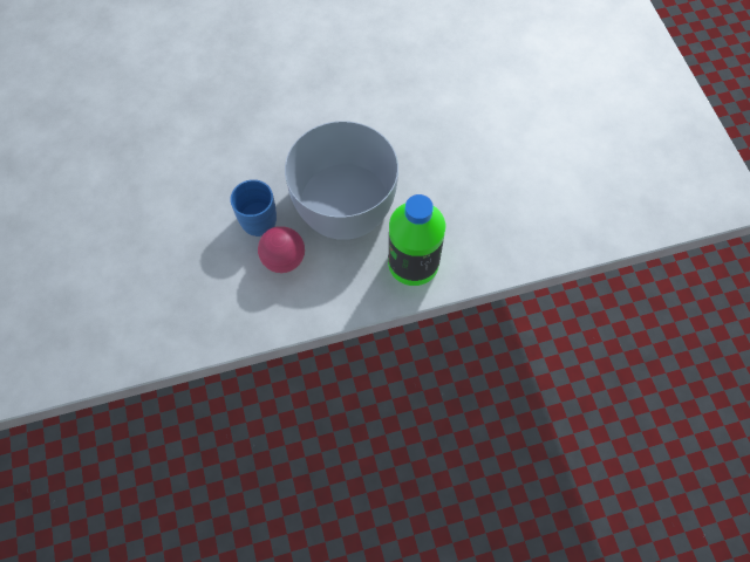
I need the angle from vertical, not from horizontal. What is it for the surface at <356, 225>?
4 deg
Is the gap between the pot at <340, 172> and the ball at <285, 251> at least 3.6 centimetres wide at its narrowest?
no
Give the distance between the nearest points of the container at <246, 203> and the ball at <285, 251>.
1.3 centimetres
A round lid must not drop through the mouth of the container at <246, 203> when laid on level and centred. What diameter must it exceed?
4.8 centimetres
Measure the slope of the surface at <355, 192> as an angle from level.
0 deg
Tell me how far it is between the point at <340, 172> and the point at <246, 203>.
12.9 centimetres
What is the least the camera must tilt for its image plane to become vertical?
66 deg
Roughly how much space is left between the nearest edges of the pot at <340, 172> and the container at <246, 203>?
1.9 centimetres
